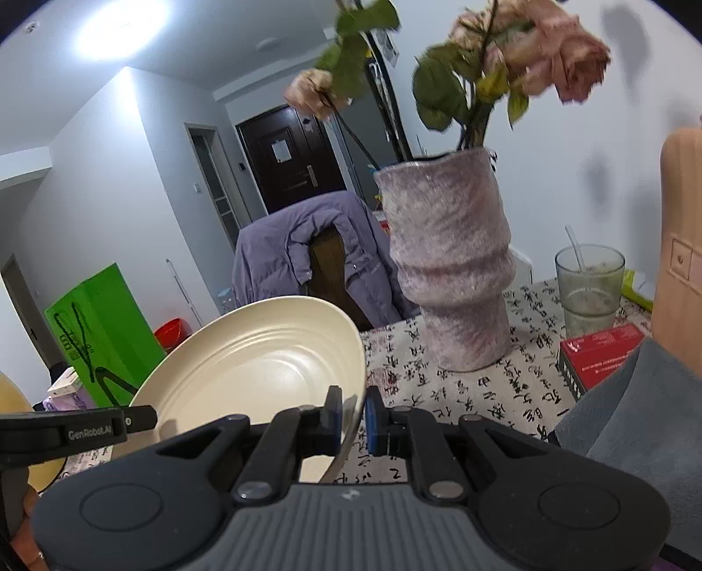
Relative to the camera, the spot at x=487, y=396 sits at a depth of 32.3 cm.
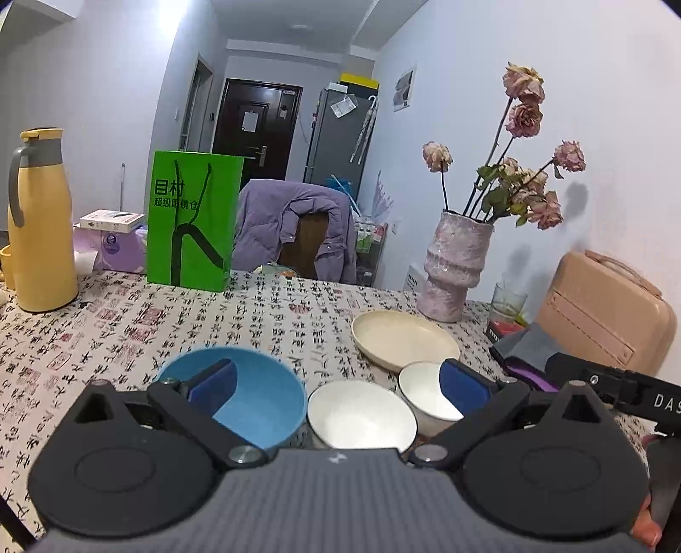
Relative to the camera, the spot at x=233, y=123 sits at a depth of 425.1 cm.
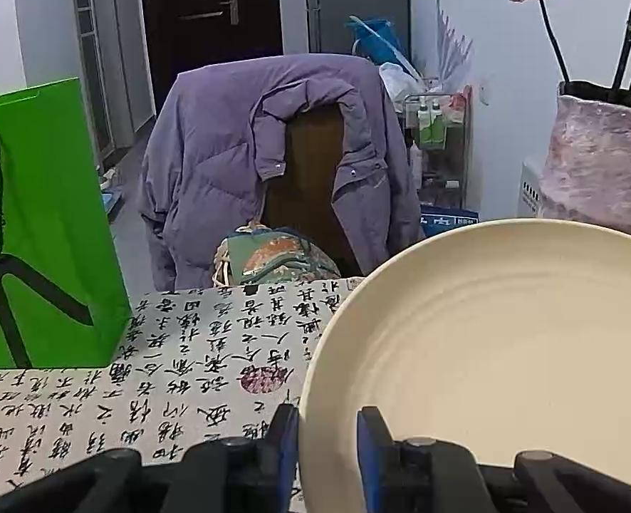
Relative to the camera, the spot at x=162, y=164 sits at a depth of 110.7 cm.
